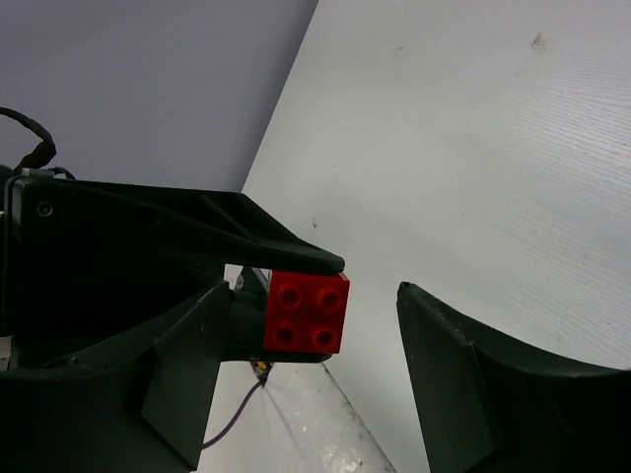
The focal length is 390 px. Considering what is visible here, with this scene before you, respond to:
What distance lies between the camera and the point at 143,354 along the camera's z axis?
7.9 cm

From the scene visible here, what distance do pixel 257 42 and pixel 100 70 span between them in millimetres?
287

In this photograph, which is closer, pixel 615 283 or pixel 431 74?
pixel 615 283

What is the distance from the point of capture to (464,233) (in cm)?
39.0

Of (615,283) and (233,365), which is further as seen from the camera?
(233,365)

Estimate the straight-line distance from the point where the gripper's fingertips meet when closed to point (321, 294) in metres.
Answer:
0.006

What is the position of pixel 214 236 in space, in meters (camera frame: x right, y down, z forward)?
(-0.039, 0.001, 0.156)

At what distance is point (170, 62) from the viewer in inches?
27.28

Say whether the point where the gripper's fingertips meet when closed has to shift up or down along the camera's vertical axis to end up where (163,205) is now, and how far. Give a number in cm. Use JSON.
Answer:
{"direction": "up", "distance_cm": 3.4}

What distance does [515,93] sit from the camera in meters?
0.375

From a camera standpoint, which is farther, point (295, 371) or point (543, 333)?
point (295, 371)

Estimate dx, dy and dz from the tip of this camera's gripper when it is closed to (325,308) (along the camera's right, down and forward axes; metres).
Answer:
(0.005, 0.008, 0.005)

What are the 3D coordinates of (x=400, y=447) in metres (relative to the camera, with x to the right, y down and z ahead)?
(0.092, 0.222, 0.401)

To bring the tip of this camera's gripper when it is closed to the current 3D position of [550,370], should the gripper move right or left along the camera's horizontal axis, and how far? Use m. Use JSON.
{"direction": "right", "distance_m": 0.039}

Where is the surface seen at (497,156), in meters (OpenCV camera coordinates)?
(0.182, -0.077, 0.379)

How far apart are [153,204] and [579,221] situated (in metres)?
0.321

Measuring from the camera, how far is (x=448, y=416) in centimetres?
9.0

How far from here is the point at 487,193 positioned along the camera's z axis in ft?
1.244

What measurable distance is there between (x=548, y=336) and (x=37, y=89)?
0.775 m

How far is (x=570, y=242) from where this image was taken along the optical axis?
12.32 inches

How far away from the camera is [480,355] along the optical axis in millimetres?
77

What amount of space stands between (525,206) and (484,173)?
0.183 feet

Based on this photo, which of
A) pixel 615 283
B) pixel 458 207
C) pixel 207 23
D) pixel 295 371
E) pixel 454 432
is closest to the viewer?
pixel 454 432

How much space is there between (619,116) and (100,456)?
0.388 m

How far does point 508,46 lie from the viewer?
391 mm

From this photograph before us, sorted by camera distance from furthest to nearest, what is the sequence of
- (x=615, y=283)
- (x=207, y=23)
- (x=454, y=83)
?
(x=207, y=23), (x=454, y=83), (x=615, y=283)

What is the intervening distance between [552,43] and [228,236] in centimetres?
37.0
